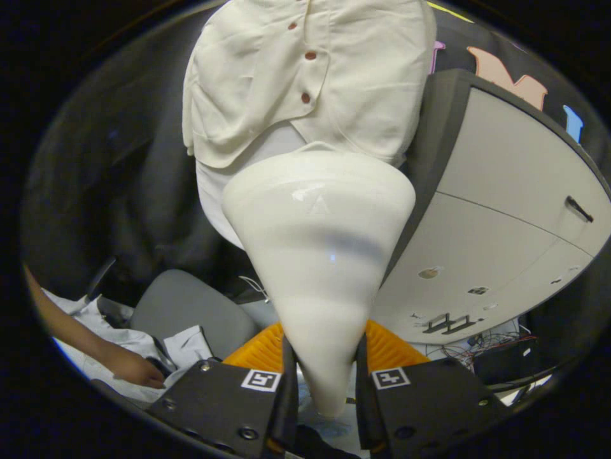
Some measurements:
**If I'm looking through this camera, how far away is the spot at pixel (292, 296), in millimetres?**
99 mm.

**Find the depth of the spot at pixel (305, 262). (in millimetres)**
99 mm.

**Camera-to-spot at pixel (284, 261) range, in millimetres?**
102 mm.

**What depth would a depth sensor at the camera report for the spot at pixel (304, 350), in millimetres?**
92 mm.

